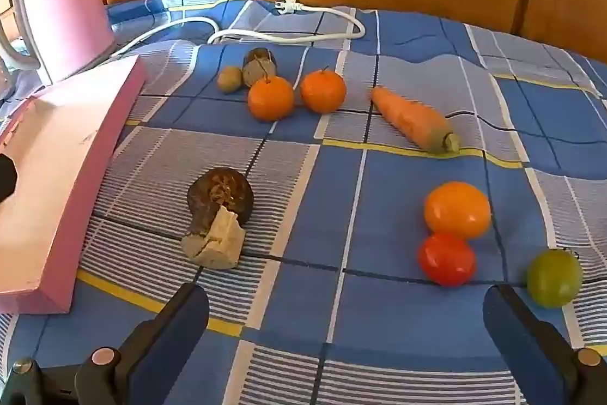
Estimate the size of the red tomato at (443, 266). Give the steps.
True span ~ 2.6 cm
Endpoints: (435, 283), (458, 237)
Span in pixels = sqrt((458 - 435)**2 + (283 - 237)**2) = 51 px
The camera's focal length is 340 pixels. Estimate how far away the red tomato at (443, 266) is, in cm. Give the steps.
Distance = focal length * true span / span in pixels = 340 * 2.6 / 51 = 17.3 cm
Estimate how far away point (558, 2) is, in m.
0.398
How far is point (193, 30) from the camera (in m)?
0.418
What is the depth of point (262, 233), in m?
0.193
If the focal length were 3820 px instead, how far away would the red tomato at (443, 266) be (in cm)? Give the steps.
Distance = focal length * true span / span in pixels = 3820 * 2.6 / 51 = 194.7 cm
